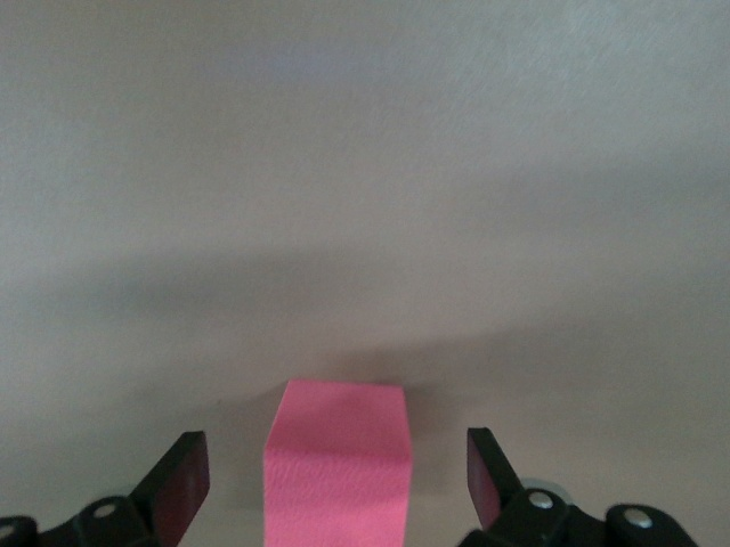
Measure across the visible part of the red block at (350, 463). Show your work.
Physical size ~ 5.6 cm
Edge pixels: (264, 463), (411, 463)
Size in pixels = 411 - 264 = 147 px
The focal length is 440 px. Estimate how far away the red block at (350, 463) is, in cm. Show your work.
Depth = focal length * physical size / size in pixels = 440 * 5.6 / 147 = 16.8 cm
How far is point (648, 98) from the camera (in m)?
0.19
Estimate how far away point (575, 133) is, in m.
0.20
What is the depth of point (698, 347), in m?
0.22
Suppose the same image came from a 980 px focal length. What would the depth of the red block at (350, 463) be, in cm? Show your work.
Depth = focal length * physical size / size in pixels = 980 * 5.6 / 147 = 37.3 cm
